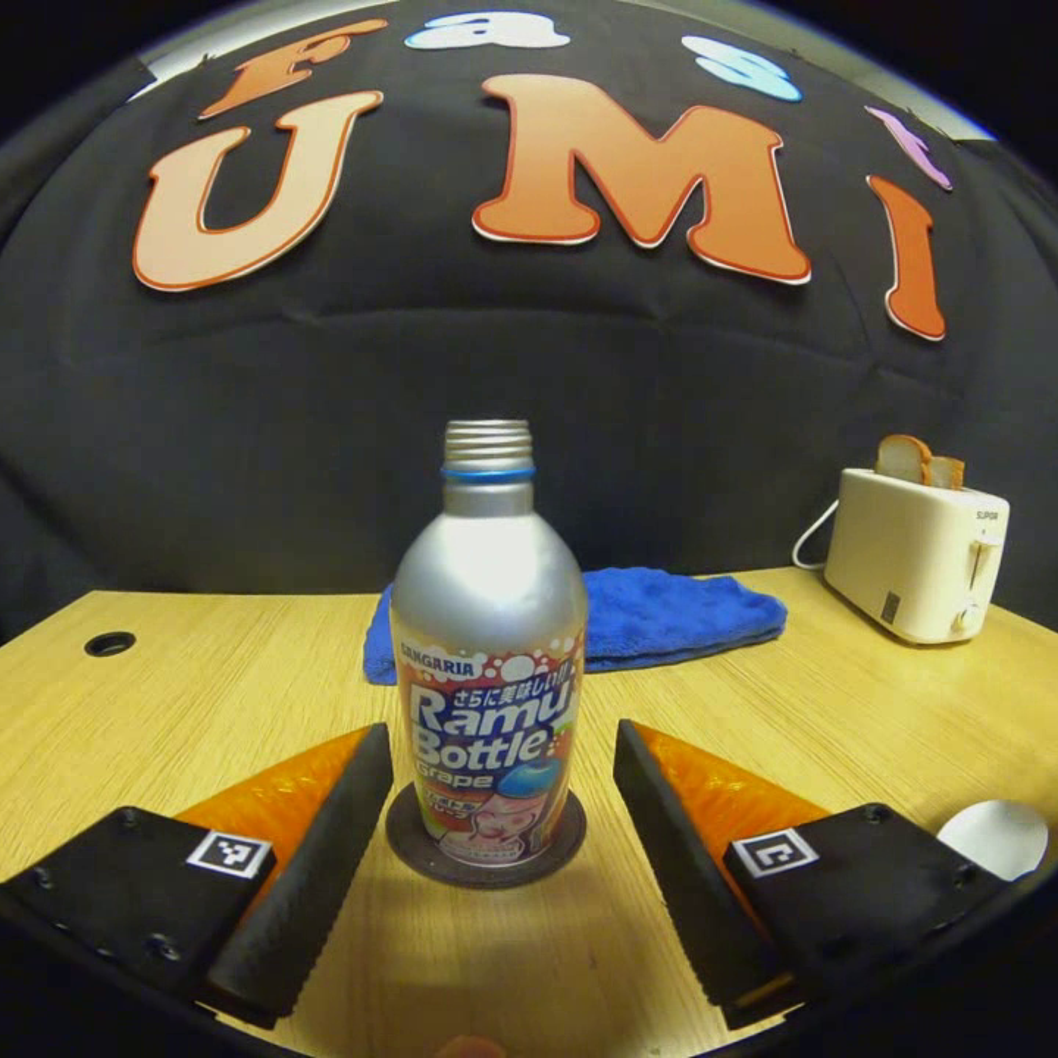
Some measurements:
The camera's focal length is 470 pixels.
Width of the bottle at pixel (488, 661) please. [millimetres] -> 52
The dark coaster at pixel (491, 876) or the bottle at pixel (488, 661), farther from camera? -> dark coaster
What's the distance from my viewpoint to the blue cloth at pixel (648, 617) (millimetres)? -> 345
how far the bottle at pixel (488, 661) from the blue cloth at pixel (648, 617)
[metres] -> 0.265
